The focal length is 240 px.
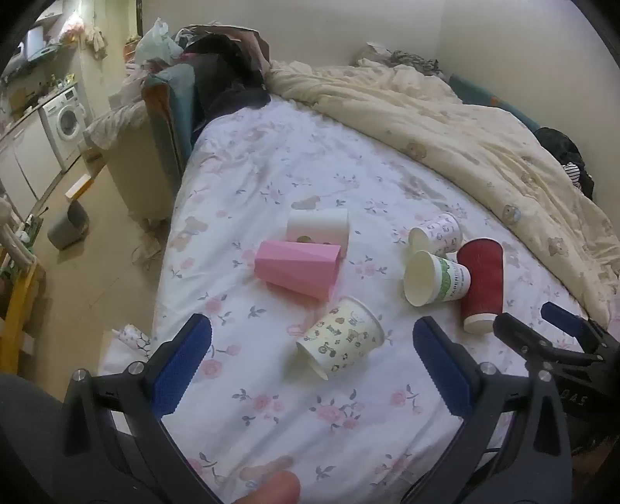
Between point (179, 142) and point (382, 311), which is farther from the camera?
point (179, 142)

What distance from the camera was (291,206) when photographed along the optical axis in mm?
403

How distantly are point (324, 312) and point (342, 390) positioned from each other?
0.098 m

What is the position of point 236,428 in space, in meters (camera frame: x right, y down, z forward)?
(-0.072, 0.172, 0.174)

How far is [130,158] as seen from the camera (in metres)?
0.583

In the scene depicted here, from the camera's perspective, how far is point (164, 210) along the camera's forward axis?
2.720ft

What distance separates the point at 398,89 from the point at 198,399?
1.321 m

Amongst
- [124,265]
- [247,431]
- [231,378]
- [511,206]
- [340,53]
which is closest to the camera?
[247,431]

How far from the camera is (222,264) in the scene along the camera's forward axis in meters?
0.302

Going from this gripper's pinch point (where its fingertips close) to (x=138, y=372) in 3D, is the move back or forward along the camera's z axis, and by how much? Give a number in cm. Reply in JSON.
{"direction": "back", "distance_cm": 7.1}

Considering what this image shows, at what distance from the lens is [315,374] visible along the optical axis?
0.761 feet

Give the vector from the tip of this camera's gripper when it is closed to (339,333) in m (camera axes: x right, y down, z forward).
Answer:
(0.026, 0.044, 0.083)

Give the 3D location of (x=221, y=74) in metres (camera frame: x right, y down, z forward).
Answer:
(-0.343, -0.665, 0.679)

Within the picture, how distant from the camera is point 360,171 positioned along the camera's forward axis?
49.6 cm

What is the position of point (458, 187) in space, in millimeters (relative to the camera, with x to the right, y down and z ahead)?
(360, -150, 489)

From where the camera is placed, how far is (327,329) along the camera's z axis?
8.60 inches

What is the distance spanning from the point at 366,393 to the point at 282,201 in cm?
32.0

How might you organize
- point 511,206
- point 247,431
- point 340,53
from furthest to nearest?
1. point 340,53
2. point 511,206
3. point 247,431

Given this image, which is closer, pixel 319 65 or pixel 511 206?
pixel 511 206

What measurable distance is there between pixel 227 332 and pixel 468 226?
0.460 metres

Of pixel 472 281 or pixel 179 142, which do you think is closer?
pixel 472 281

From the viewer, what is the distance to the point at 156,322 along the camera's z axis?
0.771 feet

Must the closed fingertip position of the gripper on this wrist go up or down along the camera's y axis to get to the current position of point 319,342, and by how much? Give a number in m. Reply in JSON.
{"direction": "down", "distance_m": 0.051}

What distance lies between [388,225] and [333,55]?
1.347m

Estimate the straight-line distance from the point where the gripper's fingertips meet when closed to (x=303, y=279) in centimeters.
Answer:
13.5

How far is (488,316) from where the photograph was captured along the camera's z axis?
9.52 inches

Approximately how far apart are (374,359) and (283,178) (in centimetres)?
34.8
